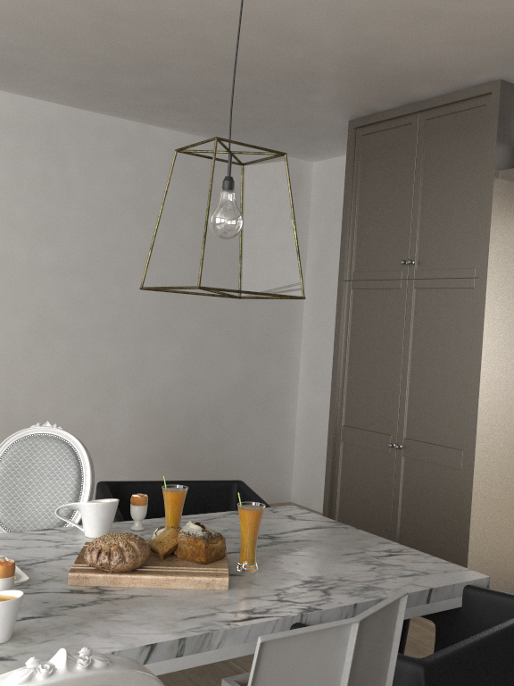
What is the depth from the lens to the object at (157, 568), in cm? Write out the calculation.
Edge pixels: (72, 565), (229, 575)
True span parallel to the image plane ≈ 38.2 cm
Span in the image = √((229 − 72)² + (575 − 565)²) = 157 px
Focal length ≈ 790 px
Depth = focal length × true span / span in the image = 790 × 38.2 / 157 = 192.2 cm
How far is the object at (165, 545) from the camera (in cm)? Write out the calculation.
Edge pixels: (162, 527), (162, 559)
True span parallel to the image plane ≈ 8.0 cm
Span in the image = 559 − 527 = 32 px
Depth = focal length × true span / span in the image = 790 × 8.0 / 32 = 197.5 cm
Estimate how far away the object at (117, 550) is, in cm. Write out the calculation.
Edge pixels: (84, 552), (150, 552)
True span parallel to the image plane ≈ 15.4 cm
Span in the image = 150 − 84 = 66 px
Depth = focal length × true span / span in the image = 790 × 15.4 / 66 = 184.3 cm
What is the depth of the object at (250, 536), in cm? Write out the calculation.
Edge pixels: (252, 501), (250, 572)
True span parallel to the image plane ≈ 17.6 cm
Span in the image = √((252 − 250)² + (572 − 501)²) = 71 px
Depth = focal length × true span / span in the image = 790 × 17.6 / 71 = 195.8 cm
